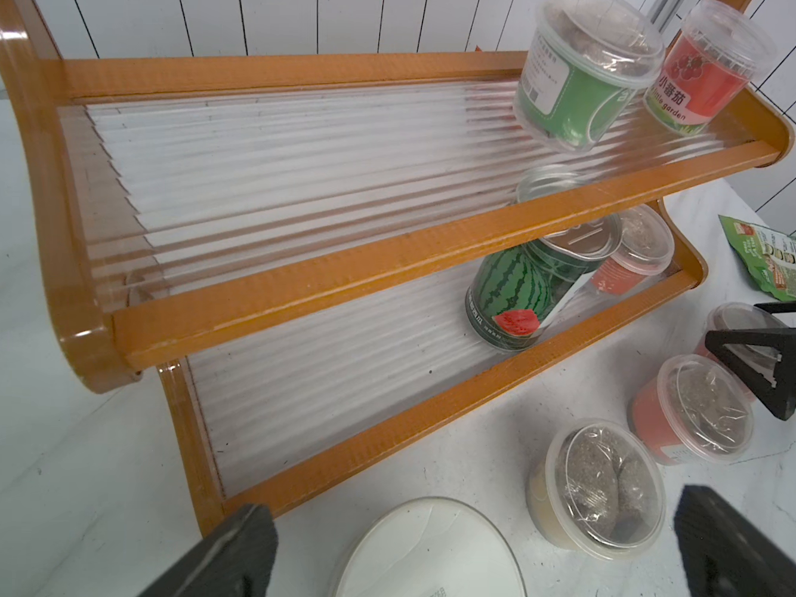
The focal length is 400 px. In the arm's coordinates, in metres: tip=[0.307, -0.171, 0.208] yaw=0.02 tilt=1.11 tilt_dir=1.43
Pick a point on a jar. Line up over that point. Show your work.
Jar: pixel (427, 574)
Spot straight below the gripper: (383, 548)
Offset right in the image ≈ 0.020 m
Offset up in the image ≈ -0.008 m
Image right, in the arm's axes = (cos(yaw), sin(yaw)) = (cos(0.02), sin(0.02)) = (1.000, 0.020)
Image up, in the arm's axes = (-sin(yaw), cos(yaw)) = (-0.020, 1.000)
Move = offset right · image right + offset up · image up = 0.020 · (1.000, 0.020) + (-0.008) · (-0.020, 1.000) = (0.020, -0.008) m
Target = tip + move = (0.307, -0.171) + (0.020, -0.008) = (0.327, -0.179) m
Length of the move = √(0.020² + (-0.008)²) = 0.022 m
Lined up before moving (within 0.02 m)? 0.022 ≥ 0.02, so no
